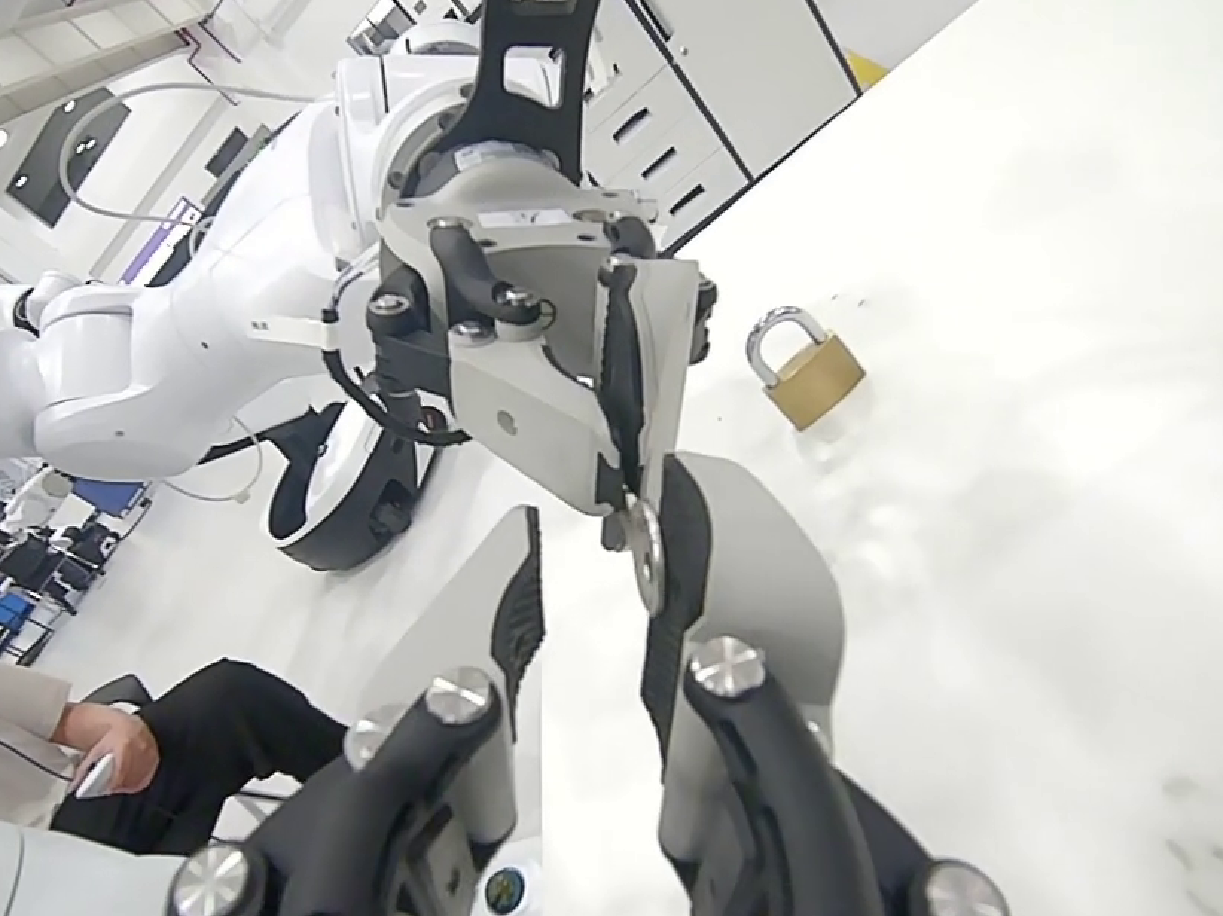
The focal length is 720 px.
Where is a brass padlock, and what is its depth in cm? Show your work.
Position in the image: (822, 372)
Endpoints: (766, 390), (830, 333)
Span in pixels = √((830 - 766)² + (390 - 333)²) = 86 px
Physical span ≈ 4.0 cm
Distance = focal length × physical span / span in pixels = 720 × 4.0 / 86 = 33.5 cm
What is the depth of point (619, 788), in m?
0.32
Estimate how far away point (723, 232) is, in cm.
56.2
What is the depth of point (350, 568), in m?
2.48
